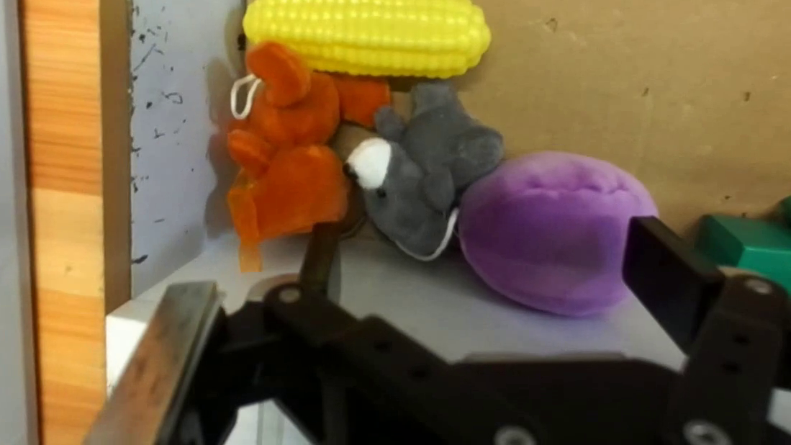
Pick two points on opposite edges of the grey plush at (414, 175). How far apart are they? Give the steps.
Physical size: about 6.0 cm
Edges: (379, 230), (461, 105)
Size in pixels = sqrt((461 - 379)^2 + (230 - 105)^2) = 149 px
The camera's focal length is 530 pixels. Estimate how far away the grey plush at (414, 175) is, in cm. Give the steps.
Depth = focal length * physical size / size in pixels = 530 * 6.0 / 149 = 21.3 cm
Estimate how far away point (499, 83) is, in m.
0.23
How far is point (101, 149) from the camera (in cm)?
14.7
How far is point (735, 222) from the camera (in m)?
0.21
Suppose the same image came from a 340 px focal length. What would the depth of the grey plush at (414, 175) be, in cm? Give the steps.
Depth = focal length * physical size / size in pixels = 340 * 6.0 / 149 = 13.7 cm
